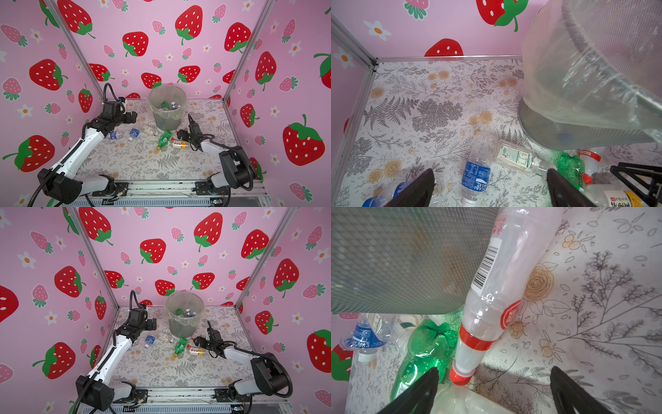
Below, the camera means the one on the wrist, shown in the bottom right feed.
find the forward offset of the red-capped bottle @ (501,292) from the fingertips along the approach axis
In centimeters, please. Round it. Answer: Roughly 4 cm ahead of the tips.
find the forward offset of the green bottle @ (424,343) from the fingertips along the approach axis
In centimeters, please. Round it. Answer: Roughly 5 cm ahead of the tips.
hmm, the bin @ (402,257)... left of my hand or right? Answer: Left, judging by the image.
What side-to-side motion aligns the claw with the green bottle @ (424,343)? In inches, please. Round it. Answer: Looks like 4 in left.
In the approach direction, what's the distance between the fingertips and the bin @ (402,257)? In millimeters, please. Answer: It's 24 mm.
